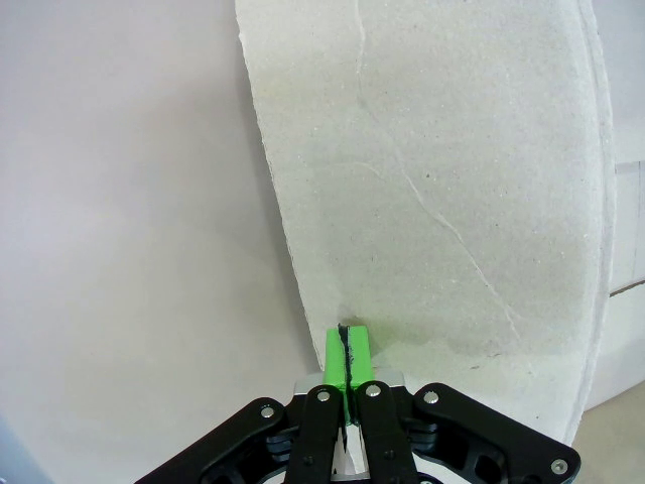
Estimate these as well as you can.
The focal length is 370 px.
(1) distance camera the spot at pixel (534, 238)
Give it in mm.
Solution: 126
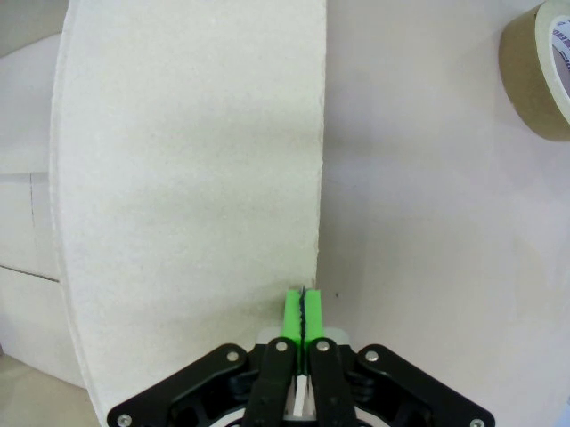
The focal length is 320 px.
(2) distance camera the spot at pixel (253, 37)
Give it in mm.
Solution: 114
